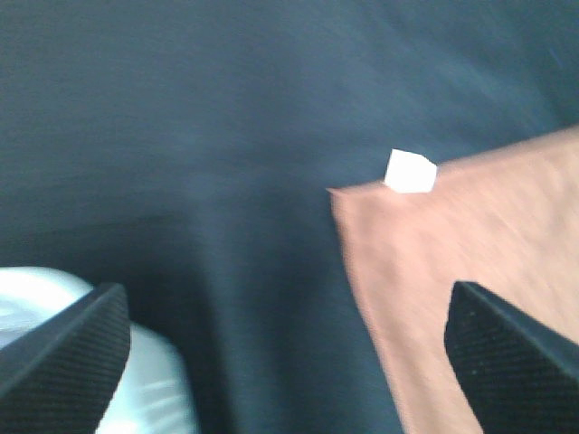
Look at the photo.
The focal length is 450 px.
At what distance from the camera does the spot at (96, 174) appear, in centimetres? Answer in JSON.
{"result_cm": 41.6}
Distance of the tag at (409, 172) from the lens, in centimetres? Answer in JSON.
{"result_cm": 41.6}
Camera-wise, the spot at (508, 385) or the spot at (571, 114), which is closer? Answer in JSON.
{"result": "spot at (508, 385)"}
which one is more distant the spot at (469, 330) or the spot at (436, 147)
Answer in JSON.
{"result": "spot at (436, 147)"}
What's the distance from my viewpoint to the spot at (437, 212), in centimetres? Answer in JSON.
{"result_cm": 40.6}
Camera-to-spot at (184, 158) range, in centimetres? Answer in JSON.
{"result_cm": 42.1}
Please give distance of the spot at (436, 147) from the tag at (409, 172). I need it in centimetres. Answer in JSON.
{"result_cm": 3.7}
